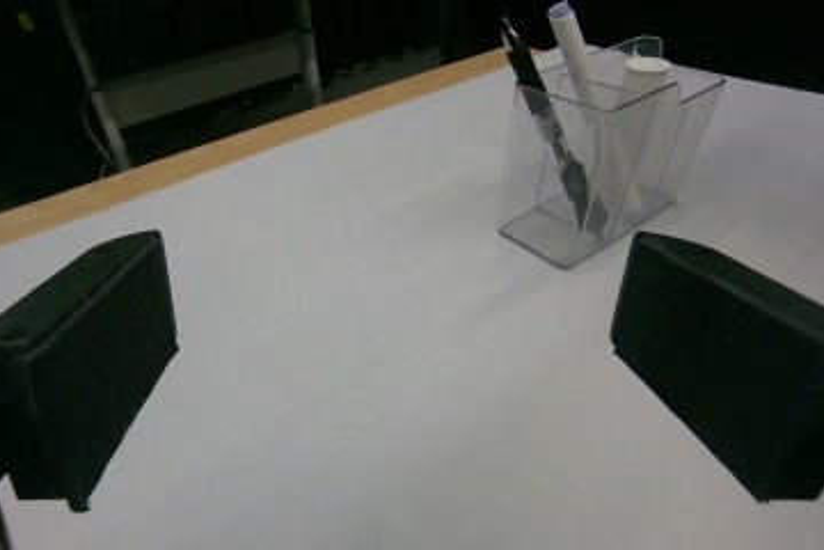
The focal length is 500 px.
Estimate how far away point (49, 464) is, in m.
0.062
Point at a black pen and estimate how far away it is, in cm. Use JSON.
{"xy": [573, 179], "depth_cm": 27.6}
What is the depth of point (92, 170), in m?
1.757
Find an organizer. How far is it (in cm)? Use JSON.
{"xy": [630, 115], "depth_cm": 25.1}
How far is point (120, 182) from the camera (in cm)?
47.9
